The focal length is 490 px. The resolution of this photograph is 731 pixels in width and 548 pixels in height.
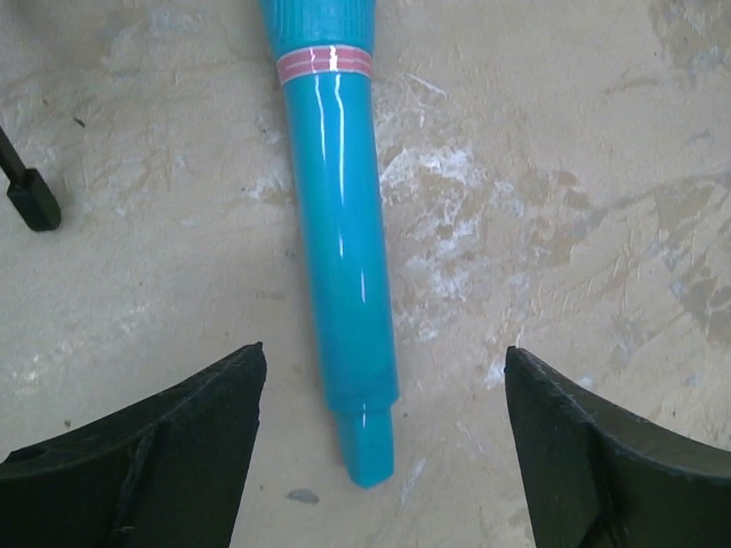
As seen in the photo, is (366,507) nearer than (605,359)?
Yes

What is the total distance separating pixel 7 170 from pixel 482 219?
187 mm

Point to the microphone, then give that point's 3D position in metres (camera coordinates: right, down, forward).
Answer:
(342, 263), at (-0.009, -0.004, 0.191)

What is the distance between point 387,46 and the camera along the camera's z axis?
0.224 m

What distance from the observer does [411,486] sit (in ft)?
0.755

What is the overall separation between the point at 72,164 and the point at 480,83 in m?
0.179

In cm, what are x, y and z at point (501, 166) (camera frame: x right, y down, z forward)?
(6.7, -5.3, 23.5)

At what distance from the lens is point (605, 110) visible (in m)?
0.245

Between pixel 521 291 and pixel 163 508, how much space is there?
0.190 m

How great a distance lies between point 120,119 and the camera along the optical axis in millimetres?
206

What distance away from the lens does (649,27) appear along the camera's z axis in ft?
0.815

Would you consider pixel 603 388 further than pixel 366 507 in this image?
Yes

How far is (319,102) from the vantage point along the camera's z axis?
0.185m

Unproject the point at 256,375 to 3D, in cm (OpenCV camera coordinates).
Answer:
(-3.0, 2.9, 14.2)

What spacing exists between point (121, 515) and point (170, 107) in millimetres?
174

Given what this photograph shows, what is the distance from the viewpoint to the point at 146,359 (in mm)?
209

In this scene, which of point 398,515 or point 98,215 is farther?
point 398,515

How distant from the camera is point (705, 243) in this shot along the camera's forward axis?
10.15 inches
